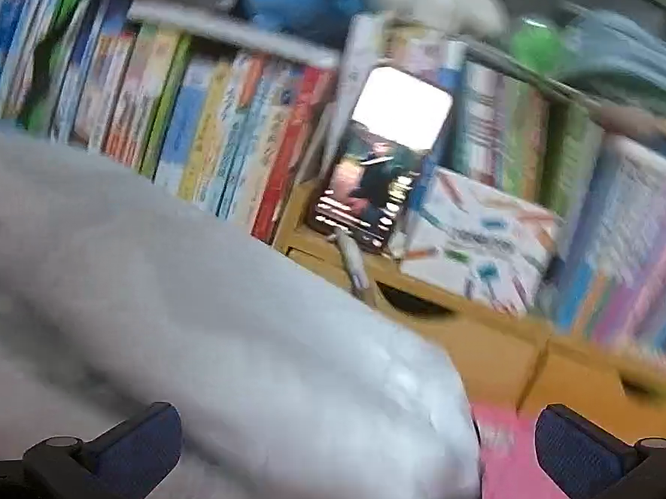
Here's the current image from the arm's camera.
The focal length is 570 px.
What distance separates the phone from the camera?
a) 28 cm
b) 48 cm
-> b)
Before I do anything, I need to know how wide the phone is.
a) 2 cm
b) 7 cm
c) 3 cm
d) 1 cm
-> b)
